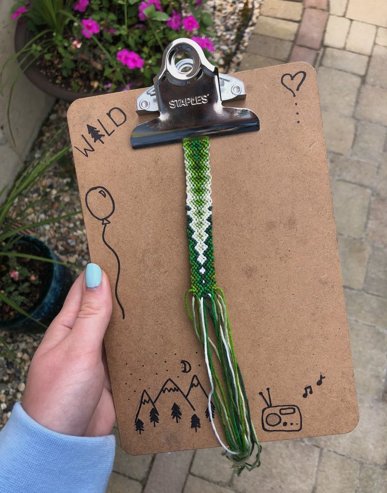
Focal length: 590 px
Does the clipboard clip at (190, 100) measure less than 10 centimetres from side to side? -> Yep
Does the brown mdf clipboard at (246, 268) measure less than 20 centimetres from side to side? -> Yep
Give me the longest visible dimension of the brown mdf clipboard at (246, 268). Use cm. Tell me briefly. -> I'd guess 23.1 centimetres.
How far away does the brown mdf clipboard at (246, 268) sit from the point where this was shot? Use cm. Tell me briefly. -> It's roughly 37.6 centimetres from the lens.
